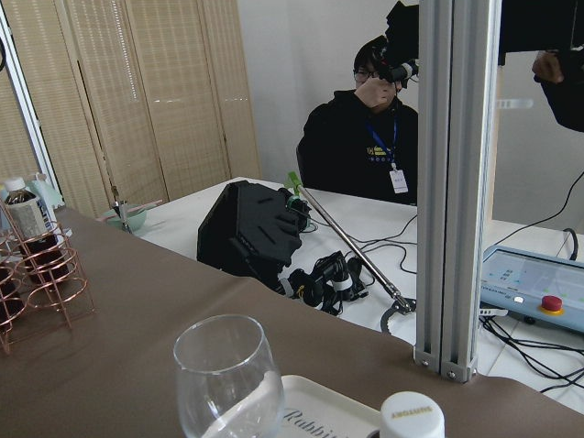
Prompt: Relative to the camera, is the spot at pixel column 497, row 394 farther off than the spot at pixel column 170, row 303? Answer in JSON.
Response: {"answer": false}

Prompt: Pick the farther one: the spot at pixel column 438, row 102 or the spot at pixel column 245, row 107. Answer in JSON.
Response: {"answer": "spot at pixel column 245, row 107"}

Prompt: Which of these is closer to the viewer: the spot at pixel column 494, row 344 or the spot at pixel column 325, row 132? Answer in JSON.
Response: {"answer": "spot at pixel column 494, row 344"}

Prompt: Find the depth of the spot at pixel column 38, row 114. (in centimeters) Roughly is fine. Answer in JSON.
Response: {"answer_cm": 156}

